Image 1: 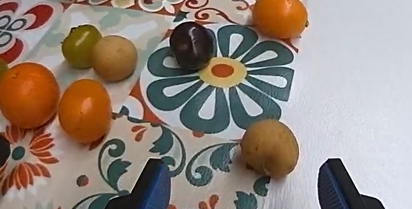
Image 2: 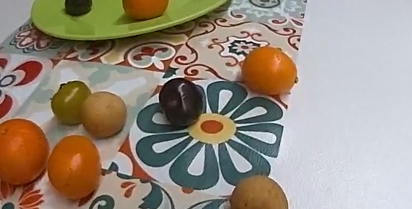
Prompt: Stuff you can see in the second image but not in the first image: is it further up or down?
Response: Up.

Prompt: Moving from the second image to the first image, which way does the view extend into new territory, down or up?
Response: Down.

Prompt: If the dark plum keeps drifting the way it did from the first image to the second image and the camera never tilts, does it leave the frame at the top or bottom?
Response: Bottom.

